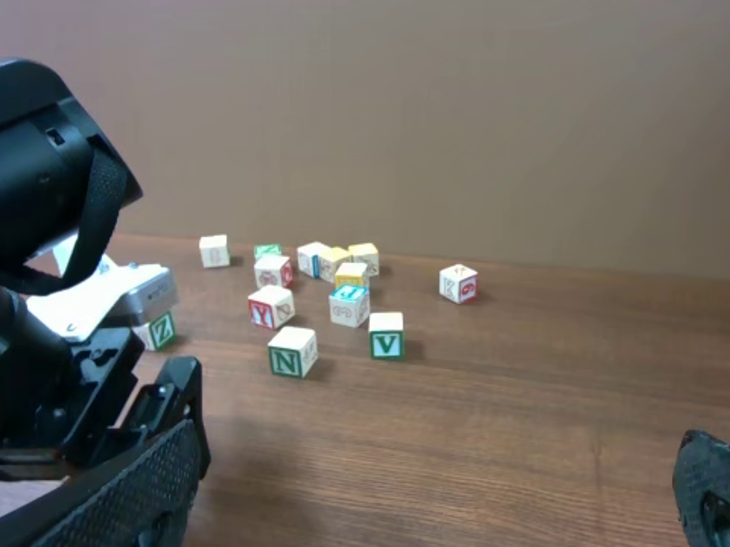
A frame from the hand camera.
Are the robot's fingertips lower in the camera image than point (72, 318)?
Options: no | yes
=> yes
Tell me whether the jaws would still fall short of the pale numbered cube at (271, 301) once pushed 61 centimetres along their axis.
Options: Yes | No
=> No
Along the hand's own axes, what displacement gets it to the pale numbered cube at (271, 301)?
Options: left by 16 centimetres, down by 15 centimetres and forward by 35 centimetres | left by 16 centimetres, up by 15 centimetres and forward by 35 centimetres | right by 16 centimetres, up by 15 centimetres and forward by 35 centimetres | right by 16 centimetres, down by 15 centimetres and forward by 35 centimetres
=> left by 16 centimetres, down by 15 centimetres and forward by 35 centimetres
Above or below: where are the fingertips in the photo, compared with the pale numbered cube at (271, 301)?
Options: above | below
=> below
